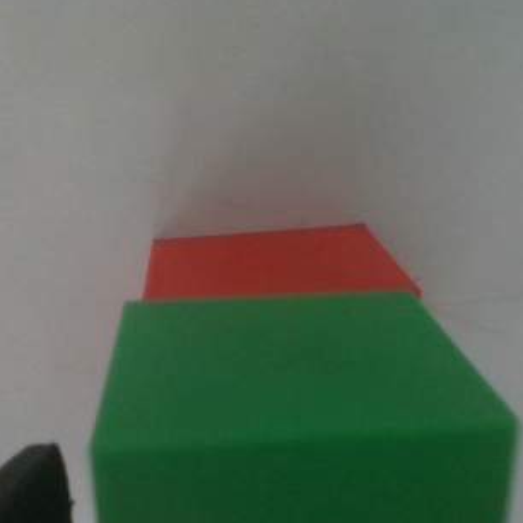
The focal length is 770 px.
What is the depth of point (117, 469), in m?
0.079
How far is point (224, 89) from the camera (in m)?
0.159
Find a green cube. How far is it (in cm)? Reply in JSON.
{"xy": [301, 445], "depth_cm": 8.1}
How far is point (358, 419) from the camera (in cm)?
8.6
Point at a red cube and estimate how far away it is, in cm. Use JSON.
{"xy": [274, 262], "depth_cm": 15.2}
